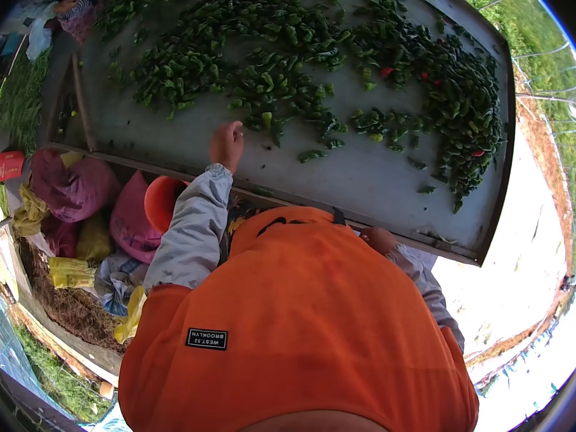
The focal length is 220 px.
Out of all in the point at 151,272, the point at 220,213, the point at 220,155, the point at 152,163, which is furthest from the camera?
the point at 152,163

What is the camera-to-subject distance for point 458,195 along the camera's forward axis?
1.990 ft

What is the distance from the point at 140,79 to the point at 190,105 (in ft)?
0.730

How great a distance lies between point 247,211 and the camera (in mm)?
610

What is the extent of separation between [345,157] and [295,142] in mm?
140

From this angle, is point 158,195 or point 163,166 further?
point 158,195

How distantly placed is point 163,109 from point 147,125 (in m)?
0.076

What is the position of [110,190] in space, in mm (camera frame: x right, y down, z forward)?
(-1135, -164, 1076)

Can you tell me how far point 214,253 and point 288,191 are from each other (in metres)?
0.290

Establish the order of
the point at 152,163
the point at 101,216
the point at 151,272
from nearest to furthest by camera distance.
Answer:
the point at 151,272 → the point at 152,163 → the point at 101,216

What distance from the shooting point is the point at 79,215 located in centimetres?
89.2

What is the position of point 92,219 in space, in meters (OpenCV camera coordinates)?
(-1.429, 0.027, 1.152)

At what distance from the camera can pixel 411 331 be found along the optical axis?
181 mm

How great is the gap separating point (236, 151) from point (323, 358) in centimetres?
44.6

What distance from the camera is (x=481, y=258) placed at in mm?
689

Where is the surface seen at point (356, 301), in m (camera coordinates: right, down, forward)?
(0.070, 0.088, 0.208)

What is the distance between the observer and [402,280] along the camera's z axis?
0.237 m

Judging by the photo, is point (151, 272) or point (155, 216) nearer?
point (151, 272)

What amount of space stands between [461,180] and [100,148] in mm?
1254

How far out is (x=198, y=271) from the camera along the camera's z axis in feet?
1.019

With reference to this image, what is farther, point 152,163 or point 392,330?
point 152,163

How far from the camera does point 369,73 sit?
50.8cm

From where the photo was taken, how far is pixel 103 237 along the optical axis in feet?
3.593
